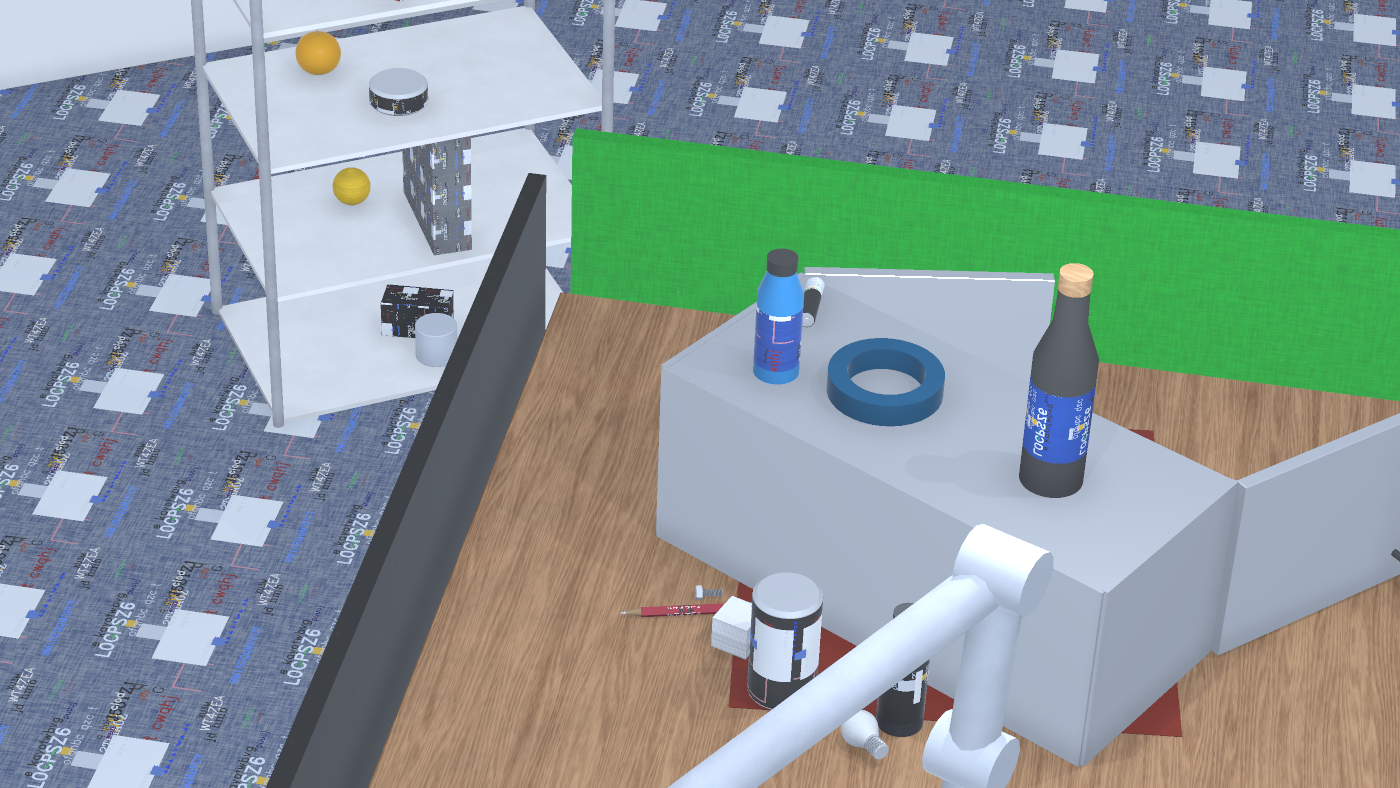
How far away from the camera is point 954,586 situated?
2579 millimetres

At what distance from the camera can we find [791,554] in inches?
121.63

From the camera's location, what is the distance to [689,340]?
137.72 inches

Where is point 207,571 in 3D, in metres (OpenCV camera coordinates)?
(-0.685, 0.247, 4.419)

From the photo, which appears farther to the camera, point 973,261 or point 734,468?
point 973,261

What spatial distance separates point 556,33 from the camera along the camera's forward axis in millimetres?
5676

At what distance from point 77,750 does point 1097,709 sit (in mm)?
1677

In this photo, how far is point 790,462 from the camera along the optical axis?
3.030 metres

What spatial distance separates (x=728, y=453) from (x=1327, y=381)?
0.844m

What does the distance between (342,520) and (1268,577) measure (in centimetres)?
179.7

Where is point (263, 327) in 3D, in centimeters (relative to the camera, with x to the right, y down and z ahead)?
(-67.1, -10.2, 488.9)

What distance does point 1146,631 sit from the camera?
9.659 feet

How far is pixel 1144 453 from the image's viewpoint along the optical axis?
3006mm

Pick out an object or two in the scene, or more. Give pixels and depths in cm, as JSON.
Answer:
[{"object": "cube", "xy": [732, 627], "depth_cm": 304.9}, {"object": "bottle", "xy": [1061, 393], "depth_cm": 287.6}]

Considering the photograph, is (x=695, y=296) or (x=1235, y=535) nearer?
(x=1235, y=535)

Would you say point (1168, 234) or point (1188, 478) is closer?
point (1188, 478)

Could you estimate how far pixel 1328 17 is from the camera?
5.820 m

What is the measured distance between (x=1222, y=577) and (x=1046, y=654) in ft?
0.754
